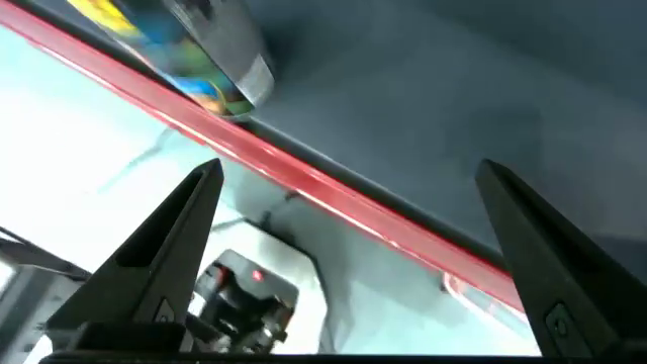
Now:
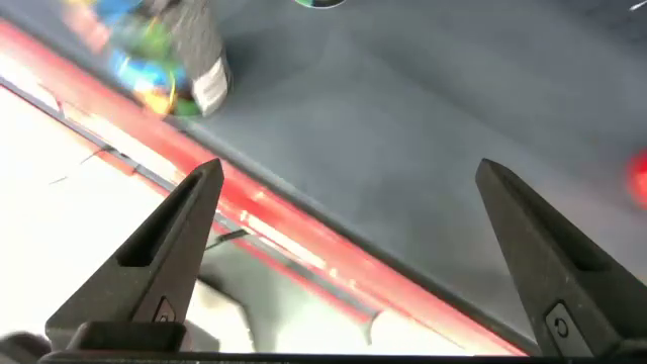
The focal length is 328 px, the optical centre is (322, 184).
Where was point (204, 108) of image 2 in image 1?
[254, 102]
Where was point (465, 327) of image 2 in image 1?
hidden
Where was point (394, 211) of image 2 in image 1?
[455, 186]
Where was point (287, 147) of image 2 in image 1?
[339, 128]
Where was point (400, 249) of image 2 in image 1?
[463, 225]
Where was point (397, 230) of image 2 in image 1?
[459, 205]
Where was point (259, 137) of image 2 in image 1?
[310, 121]
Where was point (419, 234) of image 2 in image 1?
[483, 208]
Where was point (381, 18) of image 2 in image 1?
out of view
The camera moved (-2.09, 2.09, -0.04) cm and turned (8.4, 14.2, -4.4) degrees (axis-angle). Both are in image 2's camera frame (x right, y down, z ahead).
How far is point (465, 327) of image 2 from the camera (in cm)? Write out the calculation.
In image 1: hidden, so can't triangulate
Estimated depth ≈ 24.3 cm
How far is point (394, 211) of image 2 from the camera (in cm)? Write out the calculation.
In image 1: (455, 186)
Lens distortion: small
Corrected for the turn = (455, 186) rotated by (-8.4, -14.2, 4.4) degrees = (366, 240)
Disparity in y = 240 − 211 = 29 px
Pixels from centre = 240 − 184 = 56 px
Depth = (focal length × move down − pixels from centre × move ahead) ÷ disparity = (328 × 2.09 − 56 × (-0.04)) ÷ 29 = (685.52 − (-2.24)) ÷ 29 = 687.76 ÷ 29 = 23.7 cm
